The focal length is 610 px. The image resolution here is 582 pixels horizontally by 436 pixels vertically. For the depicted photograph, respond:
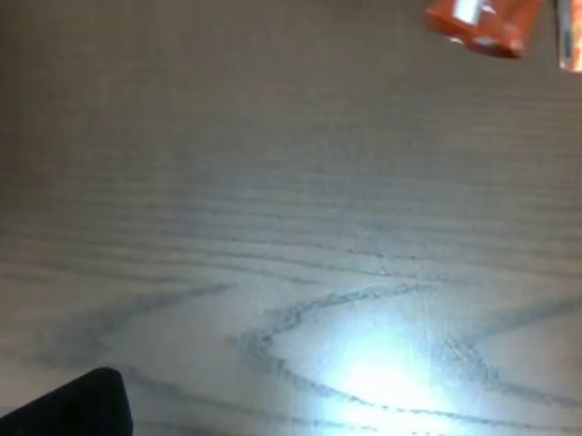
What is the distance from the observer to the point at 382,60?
298 millimetres

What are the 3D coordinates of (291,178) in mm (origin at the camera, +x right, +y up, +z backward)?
(1, 20, -316)

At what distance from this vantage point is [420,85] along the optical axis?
0.298 meters

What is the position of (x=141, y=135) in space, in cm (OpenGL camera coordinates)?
(-7.2, 4.1, -32.2)

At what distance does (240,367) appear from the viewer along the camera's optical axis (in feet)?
1.117

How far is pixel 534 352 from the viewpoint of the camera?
31.8cm

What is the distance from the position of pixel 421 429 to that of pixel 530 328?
0.083 meters

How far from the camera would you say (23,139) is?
33.0 cm

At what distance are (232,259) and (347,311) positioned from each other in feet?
0.215

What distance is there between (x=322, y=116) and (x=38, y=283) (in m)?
0.169

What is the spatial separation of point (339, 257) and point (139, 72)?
0.135 m

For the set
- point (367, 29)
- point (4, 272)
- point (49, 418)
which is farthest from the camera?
point (4, 272)

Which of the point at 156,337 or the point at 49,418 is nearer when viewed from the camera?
the point at 49,418

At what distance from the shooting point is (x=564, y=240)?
0.304 m

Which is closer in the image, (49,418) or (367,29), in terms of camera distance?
(49,418)

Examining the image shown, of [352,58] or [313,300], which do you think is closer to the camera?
[352,58]

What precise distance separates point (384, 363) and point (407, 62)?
160 mm

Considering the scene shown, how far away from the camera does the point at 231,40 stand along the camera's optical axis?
306 mm

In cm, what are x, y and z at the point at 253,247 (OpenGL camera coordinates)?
(-1.8, -1.5, -32.6)

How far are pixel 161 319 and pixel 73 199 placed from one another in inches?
2.96

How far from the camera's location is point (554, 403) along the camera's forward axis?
0.323 metres

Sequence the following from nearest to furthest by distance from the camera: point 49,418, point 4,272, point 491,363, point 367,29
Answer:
point 49,418 → point 367,29 → point 491,363 → point 4,272

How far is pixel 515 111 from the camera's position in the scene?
0.965 ft
